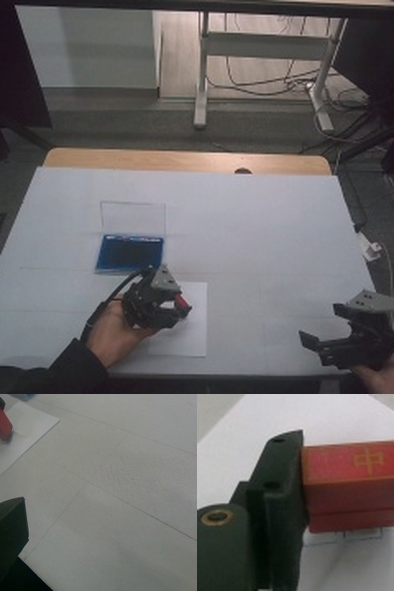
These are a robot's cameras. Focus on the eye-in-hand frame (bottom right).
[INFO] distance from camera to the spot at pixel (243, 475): 14 cm
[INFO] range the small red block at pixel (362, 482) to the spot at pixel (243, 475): 6 cm
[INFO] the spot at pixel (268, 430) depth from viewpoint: 15 cm
